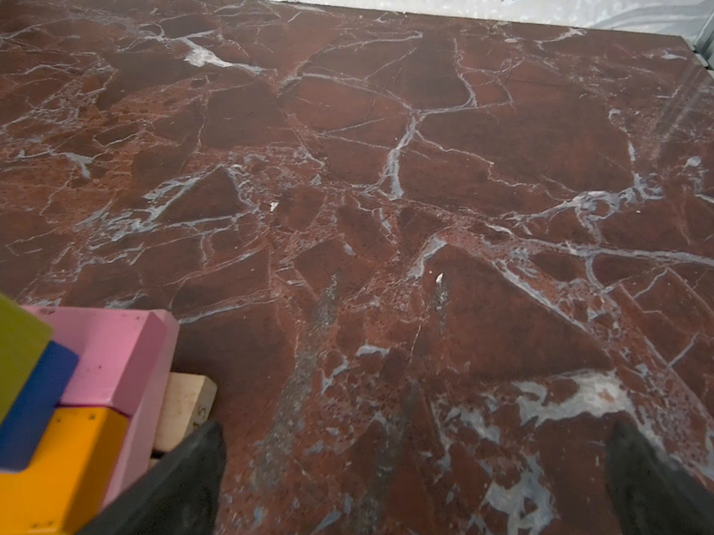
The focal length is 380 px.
Need the vertical delta between the gripper's pointing axis and the orange block in end-effector coordinates. Answer in a sentence.
Answer:
Nudge it 19 millimeters down.
Need the left-right offset of the orange block wrt the fingertips. Tell me briefly.
Answer:
95 millimeters to the left, approximately.
